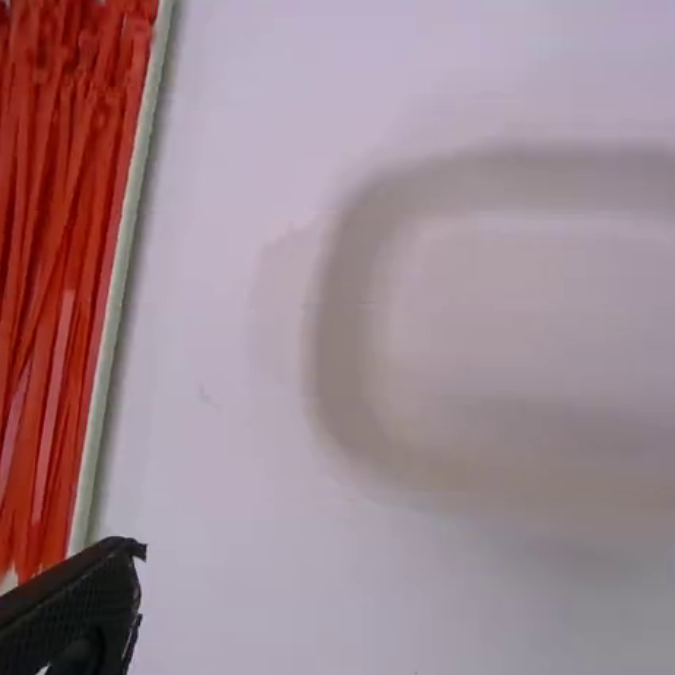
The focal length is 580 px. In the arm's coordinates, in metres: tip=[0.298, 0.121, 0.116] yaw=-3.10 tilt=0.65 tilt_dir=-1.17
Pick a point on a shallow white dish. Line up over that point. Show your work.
Shallow white dish: at (570, 336)
Going straight down, the gripper lands at: (512, 491)
Offset right in the image ~ 0.027 m
Offset up in the image ~ 0.064 m
Image right, in the arm's axes = (cos(yaw), sin(yaw)) = (cos(-3.10), sin(-3.10)) = (-0.999, -0.042)
Image up, in the arm's axes = (-sin(yaw), cos(yaw)) = (0.042, -0.999)
Move = offset right * image right + offset up * image up = 0.027 * (-0.999, -0.042) + 0.064 * (0.042, -0.999) = (-0.024, -0.065) m
New position = tip + move = (0.298, 0.121) + (-0.024, -0.065) = (0.274, 0.056) m
Distance to move = sqrt((-0.024)**2 + (-0.065)**2) = 0.069 m
Already lined up (within 0.02 m)? 0.069 >= 0.02, so no
